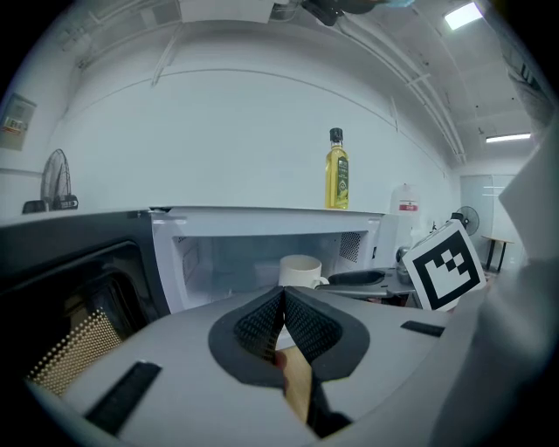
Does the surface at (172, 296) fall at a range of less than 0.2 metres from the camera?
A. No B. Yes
B
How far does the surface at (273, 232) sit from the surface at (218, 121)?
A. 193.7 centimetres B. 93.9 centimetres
B
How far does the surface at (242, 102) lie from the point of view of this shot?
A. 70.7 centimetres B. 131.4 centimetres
A
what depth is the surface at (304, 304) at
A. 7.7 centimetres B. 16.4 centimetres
A
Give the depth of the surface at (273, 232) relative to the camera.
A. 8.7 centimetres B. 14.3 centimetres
B
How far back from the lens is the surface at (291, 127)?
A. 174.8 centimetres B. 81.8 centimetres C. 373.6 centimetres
B
